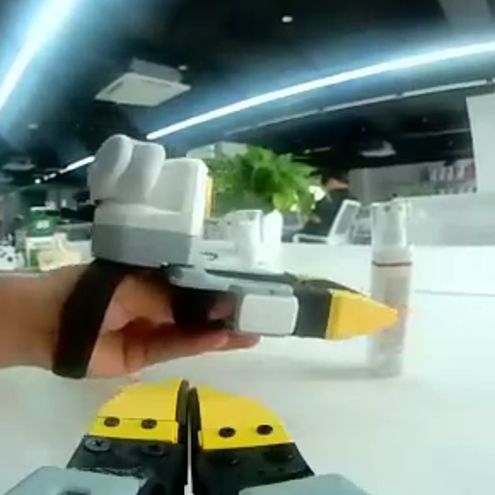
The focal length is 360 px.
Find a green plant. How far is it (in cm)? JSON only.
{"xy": [267, 181], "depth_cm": 95.4}
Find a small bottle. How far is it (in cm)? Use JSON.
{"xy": [393, 255], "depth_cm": 22.5}
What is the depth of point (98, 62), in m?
3.55
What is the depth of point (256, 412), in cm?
8.6
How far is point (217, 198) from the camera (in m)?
0.97
